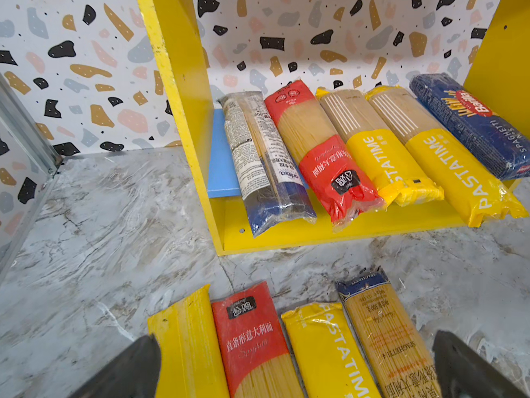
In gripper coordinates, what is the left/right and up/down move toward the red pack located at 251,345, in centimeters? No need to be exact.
Left by 6 cm / down by 22 cm
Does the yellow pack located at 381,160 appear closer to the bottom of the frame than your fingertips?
No
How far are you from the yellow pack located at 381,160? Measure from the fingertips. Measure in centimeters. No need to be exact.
31 cm
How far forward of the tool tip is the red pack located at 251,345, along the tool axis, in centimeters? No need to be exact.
17 cm
